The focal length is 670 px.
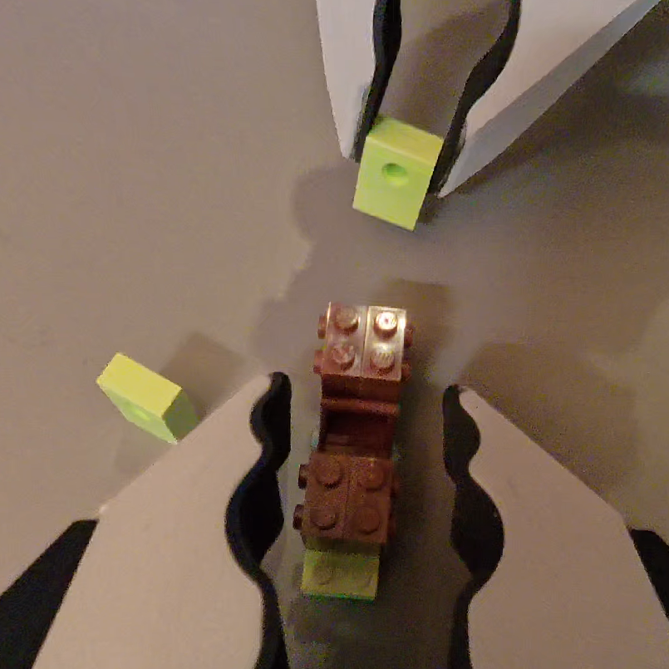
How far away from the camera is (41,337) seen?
171mm

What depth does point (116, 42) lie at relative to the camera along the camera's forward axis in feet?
0.703

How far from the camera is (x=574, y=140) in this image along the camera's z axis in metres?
0.202

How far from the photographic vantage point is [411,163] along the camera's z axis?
153mm

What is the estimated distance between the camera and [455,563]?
146 millimetres

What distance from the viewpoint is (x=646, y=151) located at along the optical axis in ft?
0.660

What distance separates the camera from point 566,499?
0.094 m

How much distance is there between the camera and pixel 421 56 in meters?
0.215

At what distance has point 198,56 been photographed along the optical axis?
0.698 ft
